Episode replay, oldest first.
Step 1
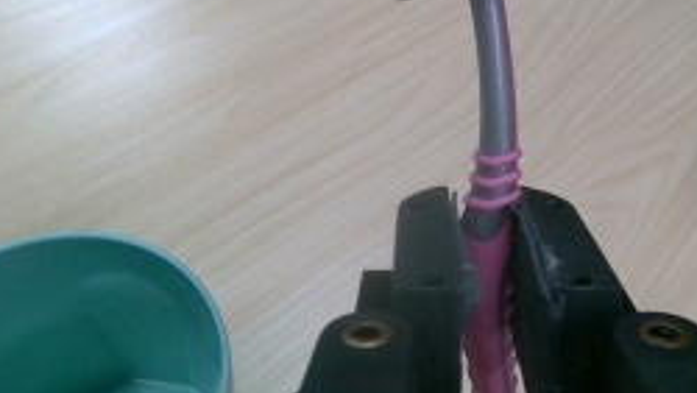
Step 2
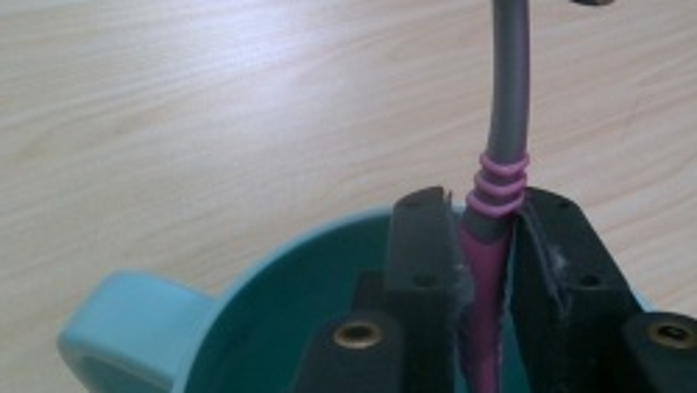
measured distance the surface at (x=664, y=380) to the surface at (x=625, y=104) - 275 mm
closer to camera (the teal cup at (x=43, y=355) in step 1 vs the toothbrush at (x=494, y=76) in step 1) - The toothbrush
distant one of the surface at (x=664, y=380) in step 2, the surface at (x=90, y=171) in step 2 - The surface at (x=90, y=171) in step 2
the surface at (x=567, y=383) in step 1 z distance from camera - 77 mm
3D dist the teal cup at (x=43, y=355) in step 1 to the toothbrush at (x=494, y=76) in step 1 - 183 mm
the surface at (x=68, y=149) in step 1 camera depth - 320 mm
